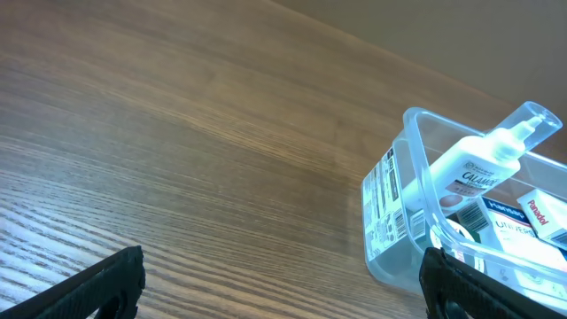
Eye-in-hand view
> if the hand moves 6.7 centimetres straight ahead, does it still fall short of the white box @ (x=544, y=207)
Yes.
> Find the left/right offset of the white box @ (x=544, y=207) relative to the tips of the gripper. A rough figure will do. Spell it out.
Twenty-five centimetres to the right.
